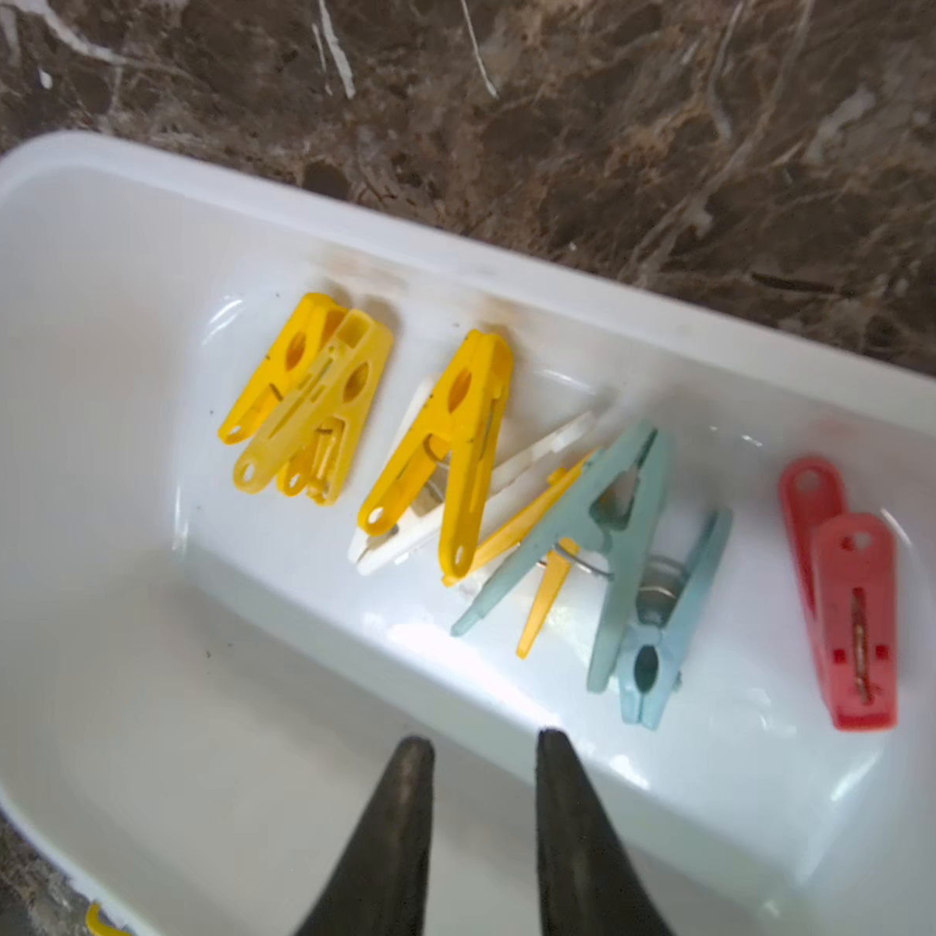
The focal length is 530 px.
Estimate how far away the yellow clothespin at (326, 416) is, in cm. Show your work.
Physical size: about 5.6 cm
Edge pixels: (280, 490), (384, 327)
Size in pixels = sqrt((384 - 280)^2 + (490 - 327)^2) = 193 px
Depth = focal length * physical size / size in pixels = 530 * 5.6 / 193 = 15.4 cm
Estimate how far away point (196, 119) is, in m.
0.164
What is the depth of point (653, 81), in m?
0.122
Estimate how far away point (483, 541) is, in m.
0.139
